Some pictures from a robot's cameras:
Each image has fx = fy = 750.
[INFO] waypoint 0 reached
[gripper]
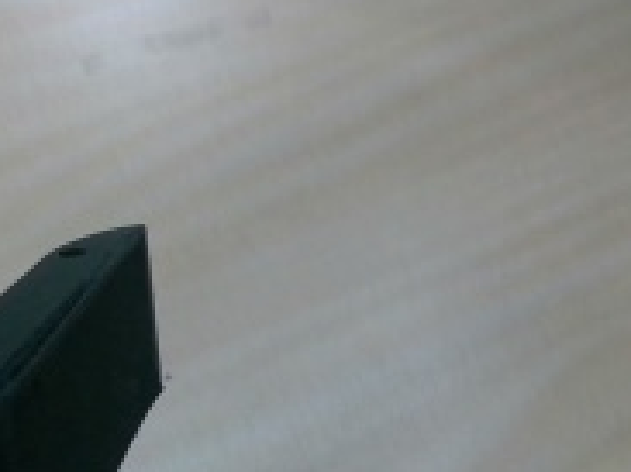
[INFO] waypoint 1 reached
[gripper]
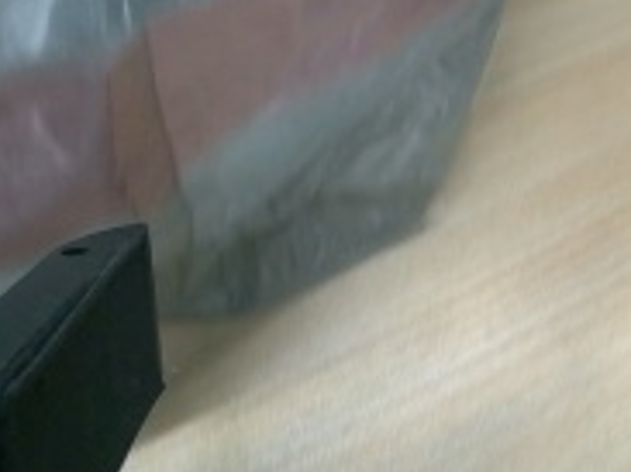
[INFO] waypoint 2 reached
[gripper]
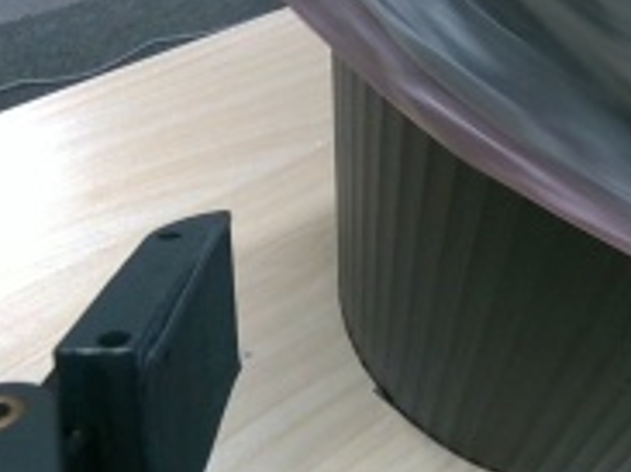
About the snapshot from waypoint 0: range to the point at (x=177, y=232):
0.184 meters
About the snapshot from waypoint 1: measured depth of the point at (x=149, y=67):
0.100 meters
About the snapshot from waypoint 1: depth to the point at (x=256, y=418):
0.136 meters
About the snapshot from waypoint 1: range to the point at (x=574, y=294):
0.147 meters
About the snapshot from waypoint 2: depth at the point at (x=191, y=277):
0.087 meters
